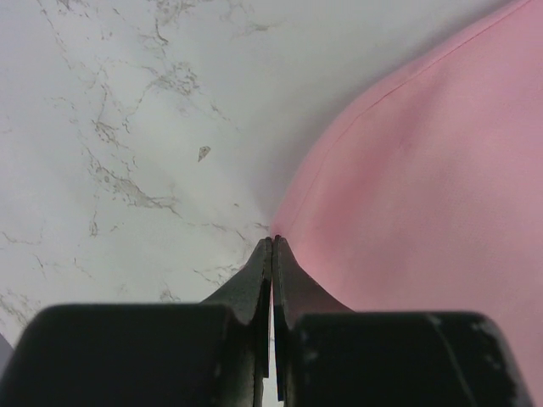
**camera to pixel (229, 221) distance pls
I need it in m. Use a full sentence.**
Pixel (229, 221) sits 0.209 meters from the camera.

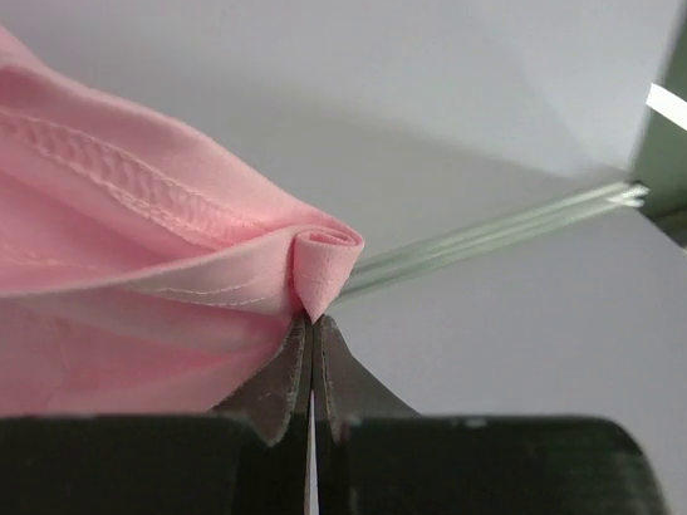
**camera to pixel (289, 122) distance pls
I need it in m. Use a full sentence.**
Pixel (289, 122) sits 0.443 meters from the camera.

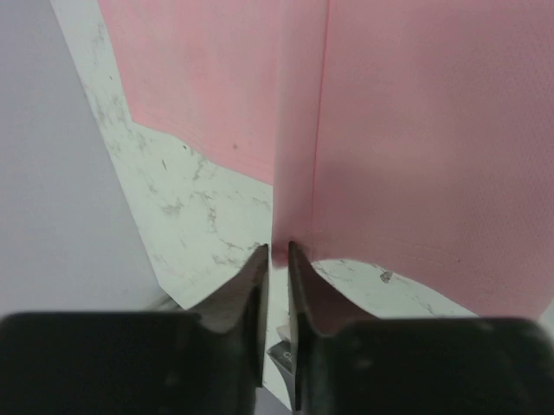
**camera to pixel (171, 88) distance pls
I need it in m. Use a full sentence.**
Pixel (171, 88) sits 0.269 meters from the camera.

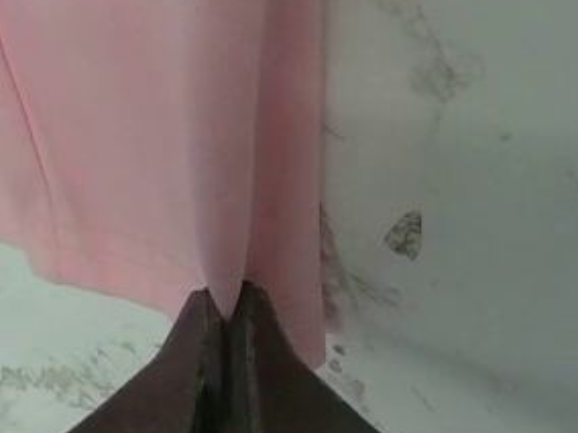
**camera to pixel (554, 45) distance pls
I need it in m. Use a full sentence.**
Pixel (554, 45) sits 0.110 meters from the camera.

